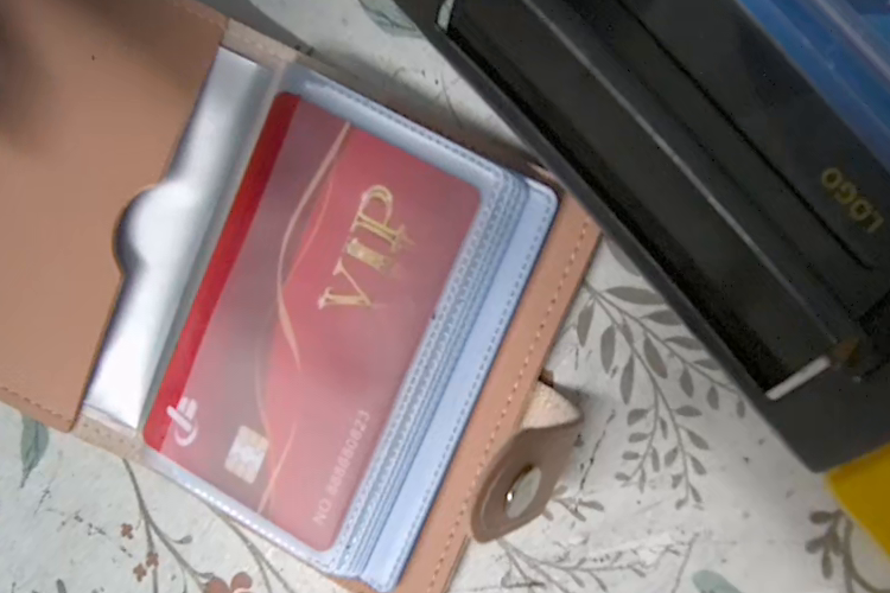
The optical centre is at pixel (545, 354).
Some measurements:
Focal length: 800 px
In mm, what is the displacement from the camera's optical center to the red card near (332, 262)? Use the axes x right, y down, z forward.

-44, -17, 185

